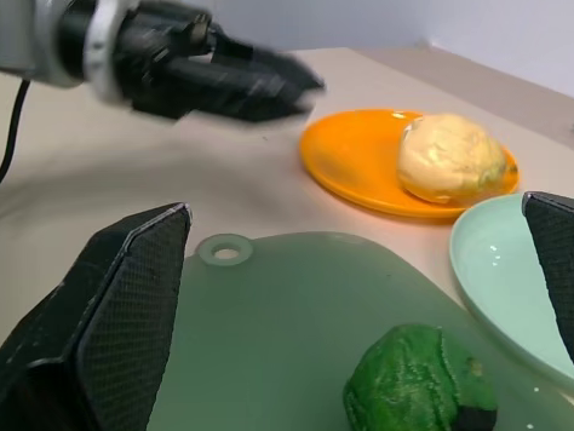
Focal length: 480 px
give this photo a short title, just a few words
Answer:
robot arm over a tabletop
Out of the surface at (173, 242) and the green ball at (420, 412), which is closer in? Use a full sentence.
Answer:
Of the surface at (173, 242) and the green ball at (420, 412), the camera is closer to the surface at (173, 242).
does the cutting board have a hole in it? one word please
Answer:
yes
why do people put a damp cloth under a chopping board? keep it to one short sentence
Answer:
it stops the board from sliding around while you cut.
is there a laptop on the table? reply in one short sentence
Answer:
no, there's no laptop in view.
